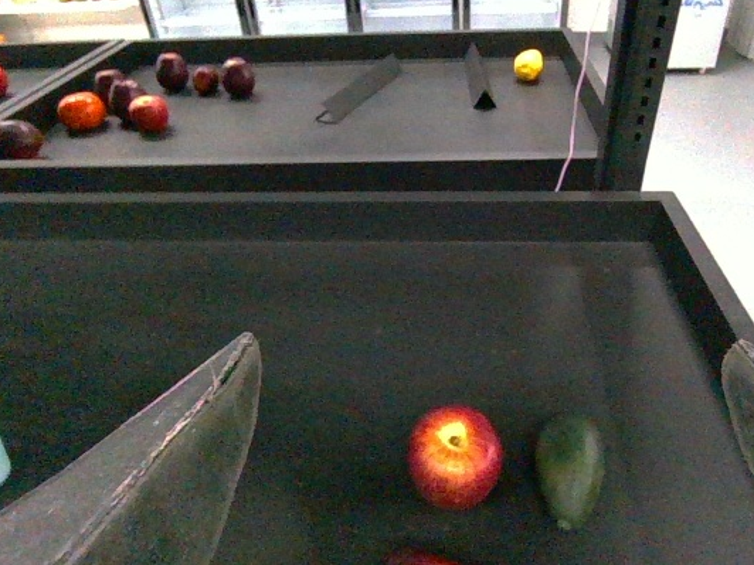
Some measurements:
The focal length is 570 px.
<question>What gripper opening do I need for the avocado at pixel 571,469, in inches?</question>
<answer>I'd put it at 2.2 in.</answer>
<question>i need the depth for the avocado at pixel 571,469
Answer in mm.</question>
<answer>Looks like 467 mm.</answer>
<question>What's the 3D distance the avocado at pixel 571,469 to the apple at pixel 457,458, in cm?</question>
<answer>About 9.7 cm.</answer>
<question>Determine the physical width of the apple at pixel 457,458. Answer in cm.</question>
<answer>Just about 7.8 cm.</answer>
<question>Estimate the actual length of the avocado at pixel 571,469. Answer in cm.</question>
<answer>That's around 9.5 cm.</answer>
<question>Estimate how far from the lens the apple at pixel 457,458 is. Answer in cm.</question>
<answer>That's 45.5 cm.</answer>
